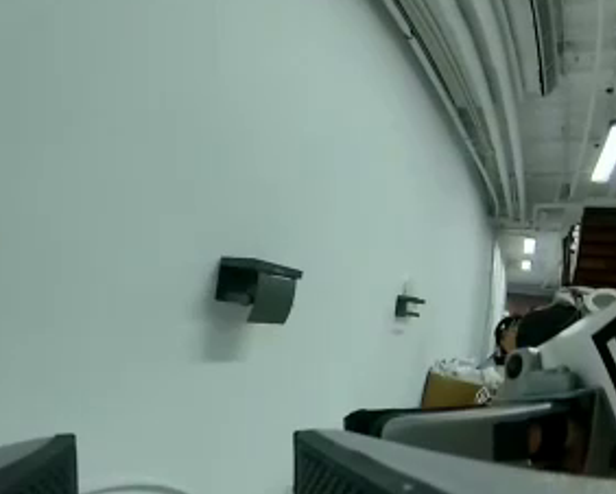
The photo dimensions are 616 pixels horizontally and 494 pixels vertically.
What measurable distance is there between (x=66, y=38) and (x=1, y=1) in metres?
0.134

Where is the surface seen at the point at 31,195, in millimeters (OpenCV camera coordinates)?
(-413, -92, 386)

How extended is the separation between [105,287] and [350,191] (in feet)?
3.059

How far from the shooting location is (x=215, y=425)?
0.707 meters

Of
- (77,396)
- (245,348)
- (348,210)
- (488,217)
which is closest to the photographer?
(77,396)

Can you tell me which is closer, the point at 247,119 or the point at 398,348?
the point at 247,119

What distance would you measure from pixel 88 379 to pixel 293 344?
0.608 m

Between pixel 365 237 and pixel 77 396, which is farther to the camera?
pixel 365 237

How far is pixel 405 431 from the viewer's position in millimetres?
153

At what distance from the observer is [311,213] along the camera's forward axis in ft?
3.343

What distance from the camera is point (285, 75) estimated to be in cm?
93.2

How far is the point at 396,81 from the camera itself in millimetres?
1734

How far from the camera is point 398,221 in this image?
165.2 cm

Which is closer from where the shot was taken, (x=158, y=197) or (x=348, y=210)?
(x=158, y=197)

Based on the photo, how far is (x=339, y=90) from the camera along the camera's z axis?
1.200 m

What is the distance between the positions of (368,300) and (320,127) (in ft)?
2.279

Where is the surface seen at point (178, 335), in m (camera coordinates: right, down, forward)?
(-0.259, 0.182, 0.619)

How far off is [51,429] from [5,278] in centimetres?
27.9

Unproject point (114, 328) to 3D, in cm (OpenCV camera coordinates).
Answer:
(-33.7, 14.7, 50.3)

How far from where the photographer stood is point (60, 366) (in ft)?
1.358

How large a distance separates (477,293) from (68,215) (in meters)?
4.432

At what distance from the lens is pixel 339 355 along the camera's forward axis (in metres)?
1.200

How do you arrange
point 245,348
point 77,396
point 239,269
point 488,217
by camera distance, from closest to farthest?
point 77,396, point 239,269, point 245,348, point 488,217
